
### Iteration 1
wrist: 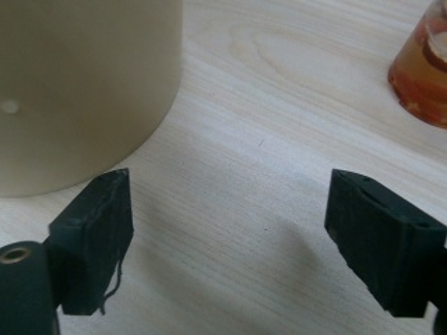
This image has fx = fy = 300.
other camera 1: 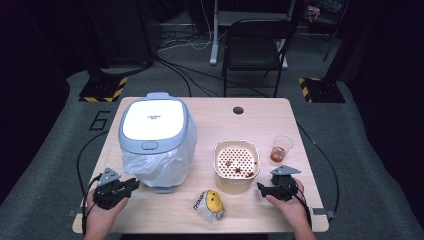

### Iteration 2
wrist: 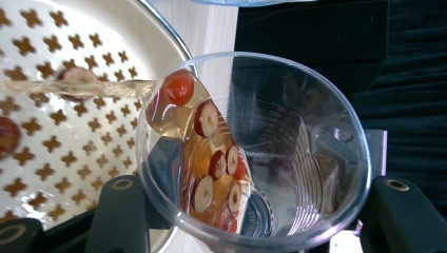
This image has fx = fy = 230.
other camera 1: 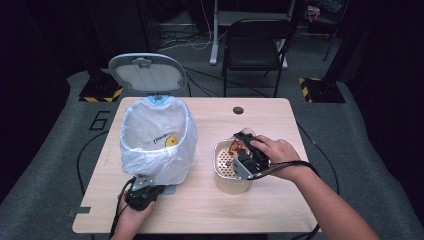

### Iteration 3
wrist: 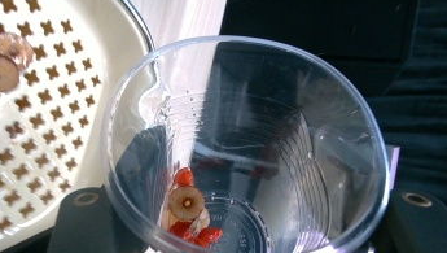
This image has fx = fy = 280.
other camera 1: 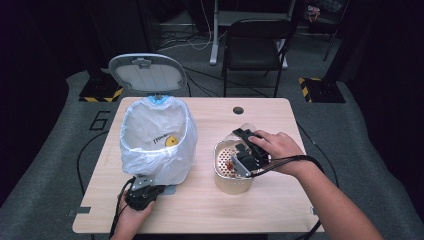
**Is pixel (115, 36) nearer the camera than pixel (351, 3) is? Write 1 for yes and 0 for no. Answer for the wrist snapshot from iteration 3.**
1

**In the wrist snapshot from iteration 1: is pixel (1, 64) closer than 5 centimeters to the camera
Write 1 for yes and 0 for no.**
0

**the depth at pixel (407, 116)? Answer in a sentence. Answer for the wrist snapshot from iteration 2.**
The distance between the lens and pixel (407, 116) is 173.7 centimeters.

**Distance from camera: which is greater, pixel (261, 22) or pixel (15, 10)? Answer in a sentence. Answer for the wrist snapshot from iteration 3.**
Ranking pixel (261, 22) and pixel (15, 10) by depth, the farther comes out as pixel (261, 22).

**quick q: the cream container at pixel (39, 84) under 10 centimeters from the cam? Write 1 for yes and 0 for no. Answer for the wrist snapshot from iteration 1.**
1

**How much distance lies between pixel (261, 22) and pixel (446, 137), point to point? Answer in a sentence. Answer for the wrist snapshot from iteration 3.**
Going straight from pixel (261, 22) to pixel (446, 137) covers 134.1 centimeters.

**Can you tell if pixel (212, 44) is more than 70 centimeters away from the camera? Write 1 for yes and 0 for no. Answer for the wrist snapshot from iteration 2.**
0

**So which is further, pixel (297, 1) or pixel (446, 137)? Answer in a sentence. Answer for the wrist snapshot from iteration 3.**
Of the pair pixel (297, 1) and pixel (446, 137), the one farther out is pixel (446, 137).

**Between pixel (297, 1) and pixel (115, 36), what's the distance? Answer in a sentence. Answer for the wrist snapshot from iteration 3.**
Pixel (297, 1) and pixel (115, 36) are 160.2 centimeters apart.

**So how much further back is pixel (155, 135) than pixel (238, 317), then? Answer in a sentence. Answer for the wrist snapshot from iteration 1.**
The range offset of pixel (155, 135) beyond pixel (238, 317) is 3.0 centimeters.

